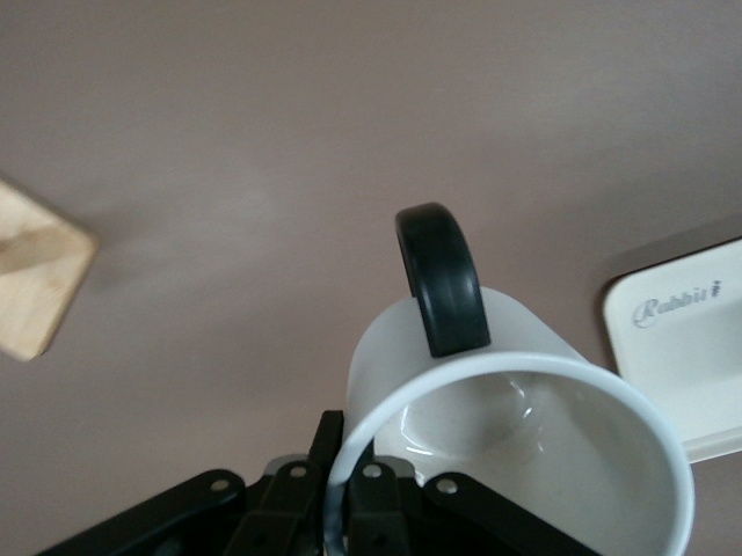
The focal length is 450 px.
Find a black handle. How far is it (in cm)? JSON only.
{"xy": [438, 265], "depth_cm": 11.1}
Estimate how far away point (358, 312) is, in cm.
46.6
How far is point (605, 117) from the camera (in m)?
0.414
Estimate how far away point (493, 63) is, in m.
0.408
